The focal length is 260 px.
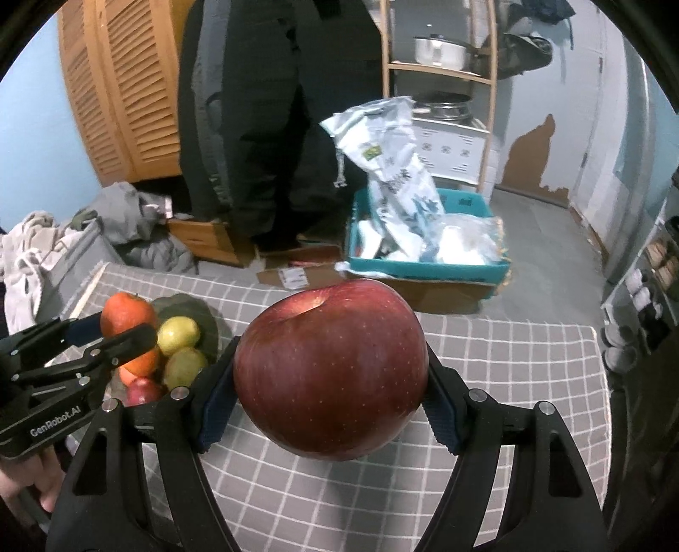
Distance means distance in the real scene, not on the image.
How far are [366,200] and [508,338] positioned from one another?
1.527 feet

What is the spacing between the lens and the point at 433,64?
0.482 meters

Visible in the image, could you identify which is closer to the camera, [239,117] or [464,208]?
[239,117]

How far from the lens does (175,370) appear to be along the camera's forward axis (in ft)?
0.974

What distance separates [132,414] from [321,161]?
590 millimetres

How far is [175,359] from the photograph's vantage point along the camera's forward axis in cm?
30.7

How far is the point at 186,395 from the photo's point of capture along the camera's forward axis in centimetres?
7.1

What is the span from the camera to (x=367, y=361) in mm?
73

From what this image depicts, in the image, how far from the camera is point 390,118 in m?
0.483

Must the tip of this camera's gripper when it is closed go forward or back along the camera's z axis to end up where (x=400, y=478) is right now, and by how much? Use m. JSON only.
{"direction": "forward", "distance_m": 0.113}

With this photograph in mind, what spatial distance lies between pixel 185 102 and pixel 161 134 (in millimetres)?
220

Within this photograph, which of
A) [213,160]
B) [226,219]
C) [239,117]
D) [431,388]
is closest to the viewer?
[431,388]

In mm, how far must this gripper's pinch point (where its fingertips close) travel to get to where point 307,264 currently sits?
739

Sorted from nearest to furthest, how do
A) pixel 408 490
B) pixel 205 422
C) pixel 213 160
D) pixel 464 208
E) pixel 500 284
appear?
pixel 205 422 → pixel 408 490 → pixel 500 284 → pixel 213 160 → pixel 464 208

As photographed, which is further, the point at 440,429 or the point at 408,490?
the point at 408,490

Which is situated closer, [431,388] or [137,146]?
[431,388]

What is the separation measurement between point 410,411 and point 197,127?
2.194 ft

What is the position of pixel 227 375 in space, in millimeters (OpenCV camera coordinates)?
(-38, 38, 88)

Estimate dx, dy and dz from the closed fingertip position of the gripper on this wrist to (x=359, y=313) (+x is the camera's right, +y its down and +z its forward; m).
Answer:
(0.009, -0.024, -0.047)

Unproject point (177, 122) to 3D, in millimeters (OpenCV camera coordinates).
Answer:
(-401, -406, 523)

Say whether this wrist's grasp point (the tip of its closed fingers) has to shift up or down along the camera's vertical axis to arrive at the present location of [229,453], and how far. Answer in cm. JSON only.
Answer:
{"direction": "down", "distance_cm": 18.9}

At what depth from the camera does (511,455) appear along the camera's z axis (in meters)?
0.227

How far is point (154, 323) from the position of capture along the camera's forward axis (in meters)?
0.148

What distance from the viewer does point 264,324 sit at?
0.093 meters

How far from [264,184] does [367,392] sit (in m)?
0.577

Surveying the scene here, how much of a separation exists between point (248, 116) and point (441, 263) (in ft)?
1.629

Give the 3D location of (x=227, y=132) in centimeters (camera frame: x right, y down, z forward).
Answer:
(-21.6, -30.4, 46.9)
